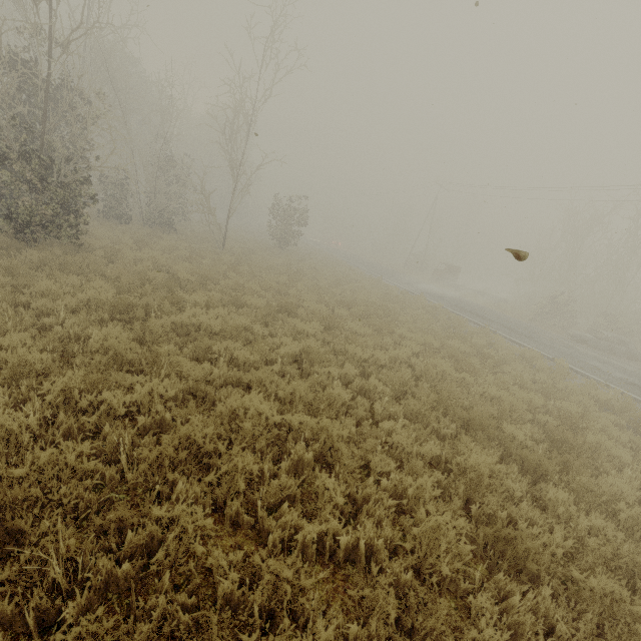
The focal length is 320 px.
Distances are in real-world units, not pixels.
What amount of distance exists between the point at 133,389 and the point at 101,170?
30.6ft

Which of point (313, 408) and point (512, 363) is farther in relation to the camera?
point (512, 363)

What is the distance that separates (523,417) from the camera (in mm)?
7438

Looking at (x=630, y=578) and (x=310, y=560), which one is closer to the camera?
(x=310, y=560)

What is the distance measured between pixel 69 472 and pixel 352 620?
3.04 metres

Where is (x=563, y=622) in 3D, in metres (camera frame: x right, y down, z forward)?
(2.33, 2.89, 3.07)

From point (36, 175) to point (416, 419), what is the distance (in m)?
12.6

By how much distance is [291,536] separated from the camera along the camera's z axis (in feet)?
11.5

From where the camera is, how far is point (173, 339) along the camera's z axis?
6.96 metres

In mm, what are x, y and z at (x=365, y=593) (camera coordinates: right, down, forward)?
(390, 2390, 2807)

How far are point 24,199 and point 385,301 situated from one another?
14.6m

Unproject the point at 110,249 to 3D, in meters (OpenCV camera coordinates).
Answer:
(-7.71, -2.59, 11.77)

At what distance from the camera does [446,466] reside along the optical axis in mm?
5262

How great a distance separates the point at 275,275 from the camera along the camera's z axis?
16375 millimetres

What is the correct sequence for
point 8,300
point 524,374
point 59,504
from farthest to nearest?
point 524,374 → point 8,300 → point 59,504

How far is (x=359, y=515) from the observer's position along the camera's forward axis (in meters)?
3.72

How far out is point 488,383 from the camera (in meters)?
8.58

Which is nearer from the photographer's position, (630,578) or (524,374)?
(630,578)

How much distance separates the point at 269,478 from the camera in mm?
4191

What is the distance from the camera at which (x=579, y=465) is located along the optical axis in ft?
18.0

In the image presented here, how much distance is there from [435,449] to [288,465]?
2.45 metres

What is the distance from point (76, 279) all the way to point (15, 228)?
3797 millimetres

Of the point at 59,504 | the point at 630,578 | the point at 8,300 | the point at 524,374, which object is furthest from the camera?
the point at 524,374
